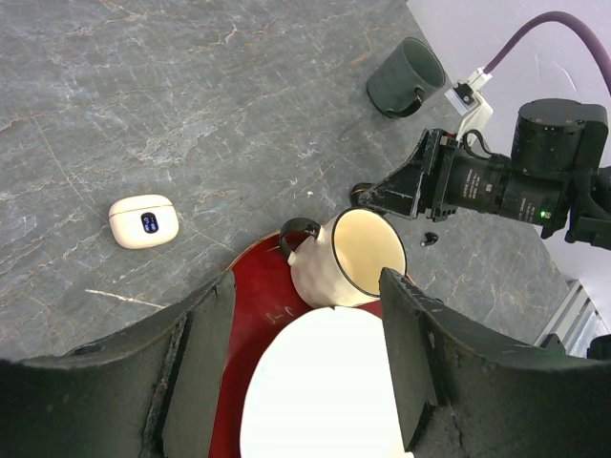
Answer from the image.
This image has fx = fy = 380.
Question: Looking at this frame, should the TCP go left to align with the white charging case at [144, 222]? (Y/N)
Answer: Y

